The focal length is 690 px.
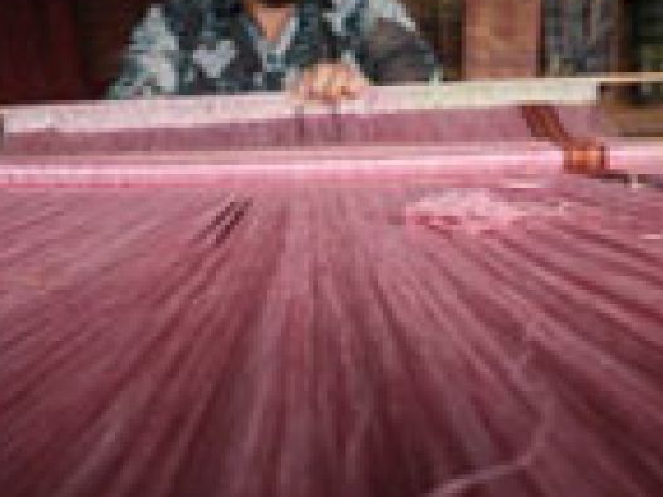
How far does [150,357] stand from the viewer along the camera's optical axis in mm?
282

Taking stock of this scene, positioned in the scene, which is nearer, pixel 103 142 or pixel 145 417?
pixel 145 417

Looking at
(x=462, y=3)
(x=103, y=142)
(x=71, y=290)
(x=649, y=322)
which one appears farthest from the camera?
(x=462, y=3)

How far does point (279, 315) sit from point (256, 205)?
1.13 feet

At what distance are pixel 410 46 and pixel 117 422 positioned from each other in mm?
1674

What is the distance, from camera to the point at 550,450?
0.67 feet

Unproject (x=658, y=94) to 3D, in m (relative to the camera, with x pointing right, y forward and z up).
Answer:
(1.52, 3.34, 0.71)

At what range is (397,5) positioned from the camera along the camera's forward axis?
1.96m

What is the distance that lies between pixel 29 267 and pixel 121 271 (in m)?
0.07

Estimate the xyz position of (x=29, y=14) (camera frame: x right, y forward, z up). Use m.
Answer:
(-1.38, 3.18, 1.06)

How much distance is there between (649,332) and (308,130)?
0.74 meters

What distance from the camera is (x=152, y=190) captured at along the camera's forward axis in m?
0.79

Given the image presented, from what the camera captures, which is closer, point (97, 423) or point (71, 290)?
point (97, 423)

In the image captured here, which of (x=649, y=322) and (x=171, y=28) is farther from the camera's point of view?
(x=171, y=28)

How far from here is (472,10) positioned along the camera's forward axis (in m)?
3.09

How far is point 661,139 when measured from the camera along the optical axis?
36.0 inches

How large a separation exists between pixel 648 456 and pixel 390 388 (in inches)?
3.4

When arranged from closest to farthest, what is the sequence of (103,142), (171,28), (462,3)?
(103,142) → (171,28) → (462,3)

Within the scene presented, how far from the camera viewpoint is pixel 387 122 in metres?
0.99

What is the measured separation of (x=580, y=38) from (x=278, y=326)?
317 cm

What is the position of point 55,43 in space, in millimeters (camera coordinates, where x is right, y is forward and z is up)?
(-1271, 3203, 933)

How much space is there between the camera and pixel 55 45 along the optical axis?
3.20 meters

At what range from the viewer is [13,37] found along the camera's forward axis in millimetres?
3187
